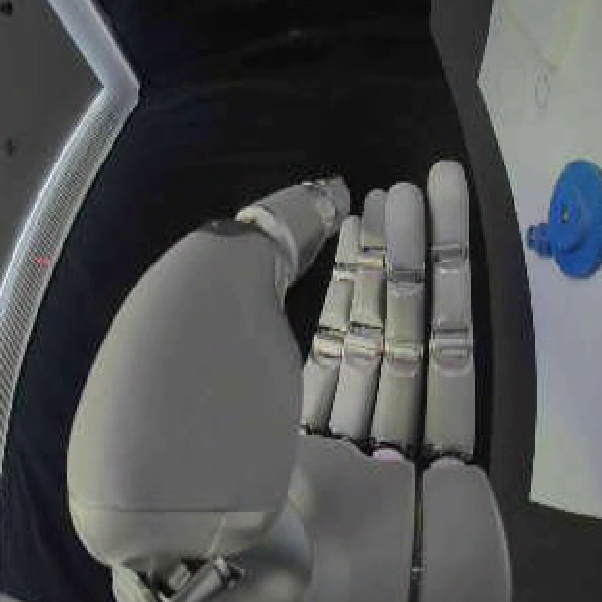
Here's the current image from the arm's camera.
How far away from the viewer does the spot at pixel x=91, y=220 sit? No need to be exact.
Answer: roughly 35 in
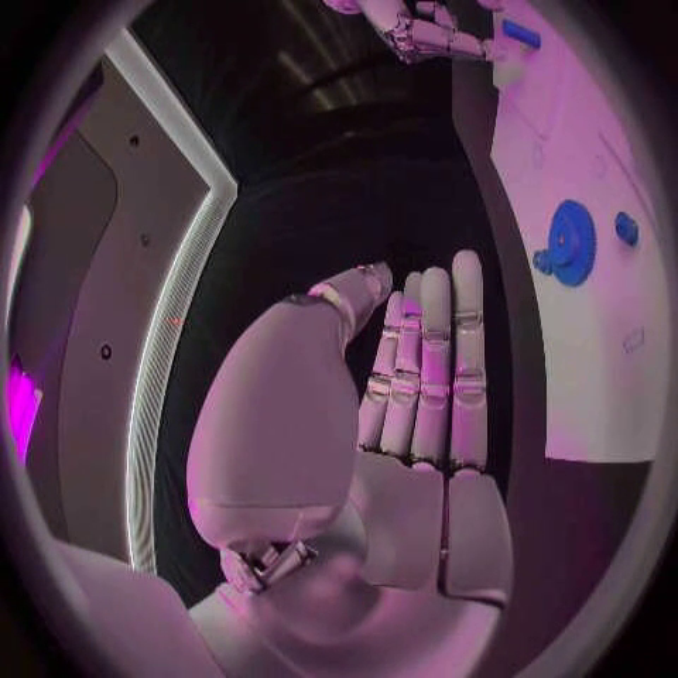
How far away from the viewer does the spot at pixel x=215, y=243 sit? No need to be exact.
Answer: roughly 43 in
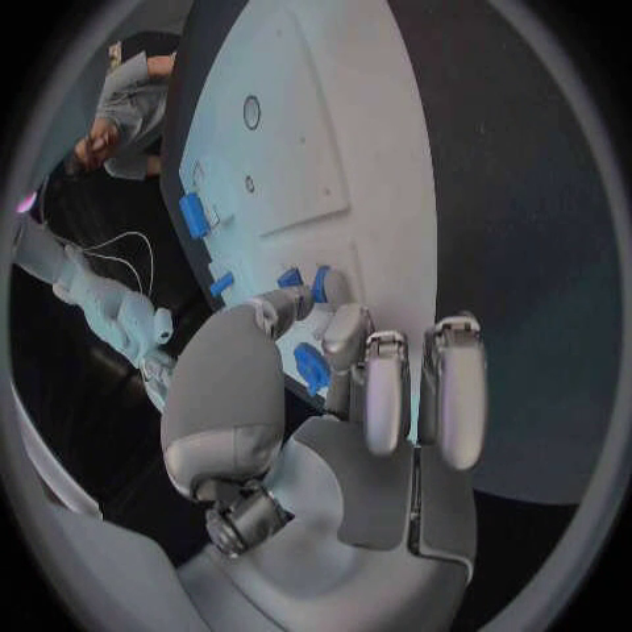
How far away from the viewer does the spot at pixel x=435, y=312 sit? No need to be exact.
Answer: roughly 4 in
